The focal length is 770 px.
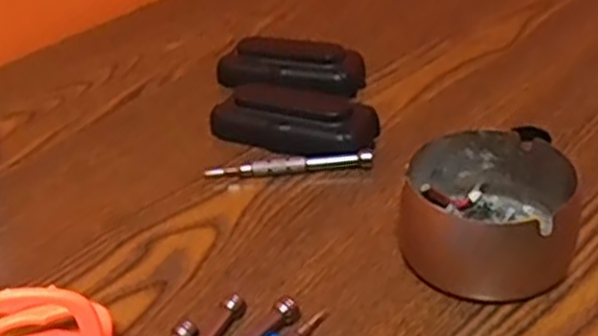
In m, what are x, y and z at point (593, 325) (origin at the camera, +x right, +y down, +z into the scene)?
(0.138, 0.074, 0.361)

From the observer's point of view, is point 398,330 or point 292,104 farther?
point 292,104

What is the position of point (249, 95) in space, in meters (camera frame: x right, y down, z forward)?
(-0.034, -0.049, 0.521)

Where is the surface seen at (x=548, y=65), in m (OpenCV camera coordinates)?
(0.185, -0.076, 0.570)

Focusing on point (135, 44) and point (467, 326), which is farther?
point (135, 44)

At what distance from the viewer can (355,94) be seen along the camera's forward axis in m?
0.563

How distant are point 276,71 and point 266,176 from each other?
0.120 metres

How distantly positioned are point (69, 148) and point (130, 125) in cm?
4.6

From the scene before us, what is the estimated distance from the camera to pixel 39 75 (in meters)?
0.632

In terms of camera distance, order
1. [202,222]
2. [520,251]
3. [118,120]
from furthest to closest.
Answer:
[118,120], [202,222], [520,251]

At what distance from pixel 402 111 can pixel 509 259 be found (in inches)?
7.75

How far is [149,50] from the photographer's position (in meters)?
0.654

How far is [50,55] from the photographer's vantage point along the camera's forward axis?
0.677 metres

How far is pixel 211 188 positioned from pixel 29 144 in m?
0.150

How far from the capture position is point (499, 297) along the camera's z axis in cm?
37.3

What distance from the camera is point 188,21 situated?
2.263 feet

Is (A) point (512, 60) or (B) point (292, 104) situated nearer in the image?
(B) point (292, 104)

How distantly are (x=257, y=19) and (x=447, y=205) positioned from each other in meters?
0.327

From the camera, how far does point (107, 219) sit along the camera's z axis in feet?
1.503

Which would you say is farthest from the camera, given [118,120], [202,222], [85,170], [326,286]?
[118,120]

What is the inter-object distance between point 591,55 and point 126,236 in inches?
14.70

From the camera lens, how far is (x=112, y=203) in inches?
18.62

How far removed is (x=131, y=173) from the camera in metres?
0.498
